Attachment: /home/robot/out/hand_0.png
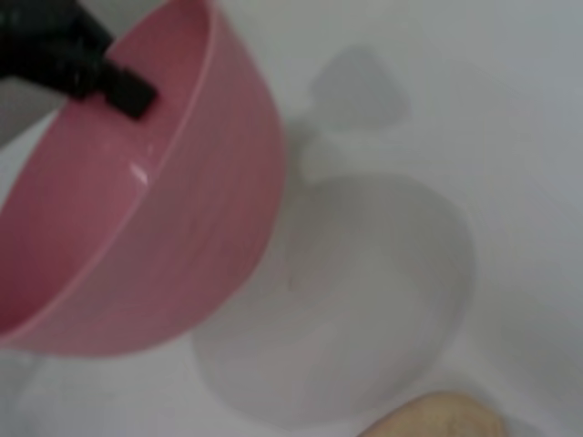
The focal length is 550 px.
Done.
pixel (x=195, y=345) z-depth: 31.5cm.
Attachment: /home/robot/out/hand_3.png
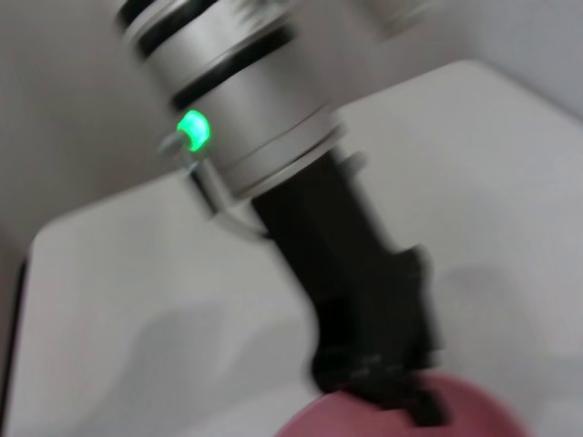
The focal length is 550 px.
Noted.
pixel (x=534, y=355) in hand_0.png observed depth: 22.5cm.
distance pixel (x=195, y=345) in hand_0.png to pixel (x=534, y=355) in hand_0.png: 17.9cm.
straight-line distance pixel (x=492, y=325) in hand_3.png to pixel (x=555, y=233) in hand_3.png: 11.4cm.
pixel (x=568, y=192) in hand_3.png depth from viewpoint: 51.4cm.
